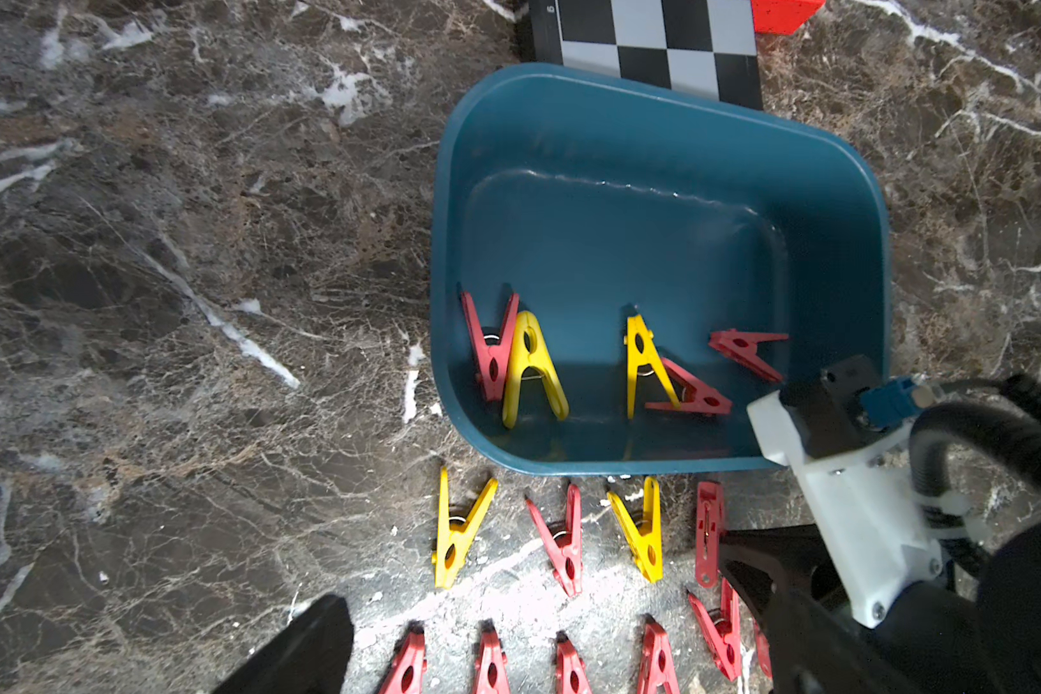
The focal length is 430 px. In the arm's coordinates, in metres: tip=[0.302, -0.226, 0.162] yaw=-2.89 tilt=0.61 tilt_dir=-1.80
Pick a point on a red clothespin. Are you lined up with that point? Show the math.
Red clothespin: at (404, 680)
Where the gripper would land if it went straight down: (471, 485)
Gap right in the image ≈ -0.033 m
Gap up in the image ≈ -0.089 m
Image right, in the arm's axes = (cos(yaw), sin(yaw)) = (cos(-2.89), sin(-2.89)) = (-0.969, -0.249)
Image up, in the arm's axes = (-sin(yaw), cos(yaw)) = (0.249, -0.969)
Move = gap right × image right + gap up × image up = -0.033 × (-0.969, -0.249) + (-0.089) × (0.249, -0.969) = (0.010, 0.094) m
New position = tip + move = (0.302, -0.226) + (0.010, 0.094) = (0.312, -0.132) m
Length of the move = √(0.010² + 0.094²) = 0.095 m
Lined up (within 0.02 m)? 0.095 ≥ 0.02, so no
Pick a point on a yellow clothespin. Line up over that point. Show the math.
Yellow clothespin: at (456, 539)
Where the gripper would land if it went straight down: (471, 485)
Gap right in the image ≈ -0.009 m
Gap up in the image ≈ -0.022 m
Image right, in the arm's axes = (cos(yaw), sin(yaw)) = (cos(-2.89), sin(-2.89)) = (-0.969, -0.249)
Image up, in the arm's axes = (-sin(yaw), cos(yaw)) = (0.249, -0.969)
Move = gap right × image right + gap up × image up = -0.009 × (-0.969, -0.249) + (-0.022) × (0.249, -0.969) = (0.003, 0.024) m
New position = tip + move = (0.302, -0.226) + (0.003, 0.024) = (0.305, -0.202) m
Length of the move = √(0.003² + 0.024²) = 0.024 m
Lined up before moving (within 0.02 m)? 0.024 ≥ 0.02, so no
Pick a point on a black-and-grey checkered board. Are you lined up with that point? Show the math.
Black-and-grey checkered board: at (673, 41)
Where the gripper would land if it went straight down: (471, 485)
Gap right in the image ≈ 0.110 m
Gap up in the image ≈ 0.234 m
Image right, in the arm's axes = (cos(yaw), sin(yaw)) = (cos(-2.89), sin(-2.89)) = (-0.969, -0.249)
Image up, in the arm's axes = (-sin(yaw), cos(yaw)) = (0.249, -0.969)
Move = gap right × image right + gap up × image up = 0.110 × (-0.969, -0.249) + 0.234 × (0.249, -0.969) = (-0.048, -0.254) m
New position = tip + move = (0.302, -0.226) + (-0.048, -0.254) = (0.254, -0.480) m
Length of the move = √((-0.048)² + (-0.254)²) = 0.258 m
Lined up (within 0.02 m)? 0.258 ≥ 0.02, so no
